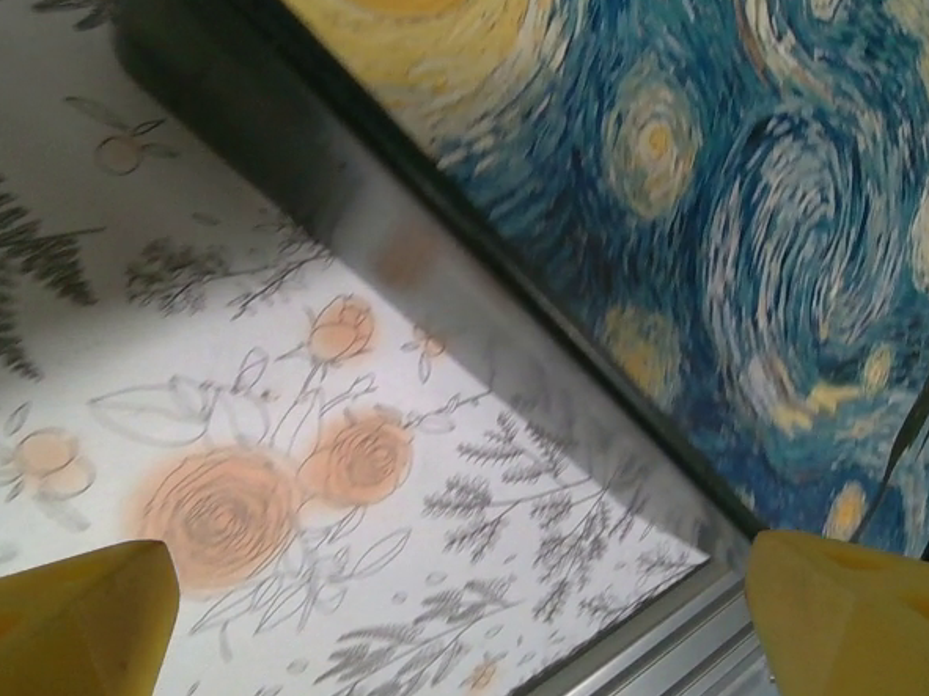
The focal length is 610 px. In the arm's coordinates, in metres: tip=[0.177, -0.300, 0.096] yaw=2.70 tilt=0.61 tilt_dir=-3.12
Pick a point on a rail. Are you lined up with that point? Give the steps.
Rail: at (679, 659)
Going straight down, the gripper lands at: (294, 422)
Offset right in the image ≈ 0.170 m
Offset up in the image ≈ -0.147 m
Image right, in the arm's axes = (cos(yaw), sin(yaw)) = (cos(2.70), sin(2.70)) = (-0.904, 0.427)
Image up, in the arm's axes = (-sin(yaw), cos(yaw)) = (-0.427, -0.904)
Move = offset right × image right + offset up × image up = 0.170 × (-0.904, 0.427) + (-0.147) × (-0.427, -0.904) = (-0.091, 0.205) m
Target = tip + move = (0.177, -0.300) + (-0.091, 0.205) = (0.086, -0.095) m
Length of the move = √((-0.091)² + 0.205²) = 0.224 m
Lined up (within 0.02 m)? 0.224 ≥ 0.02, so no
